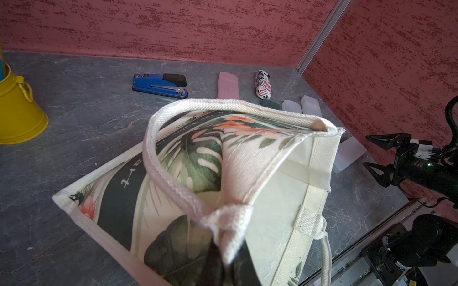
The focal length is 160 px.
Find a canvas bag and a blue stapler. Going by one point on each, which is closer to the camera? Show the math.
Canvas bag: pixel (242, 152), depth ~ 9.6 cm
Blue stapler: pixel (166, 84), depth ~ 47.1 cm
Compare the depths: 9.6 < 47.1
Closer: canvas bag
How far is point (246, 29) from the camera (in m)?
0.641
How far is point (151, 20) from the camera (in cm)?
51.1
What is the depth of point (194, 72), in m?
0.603
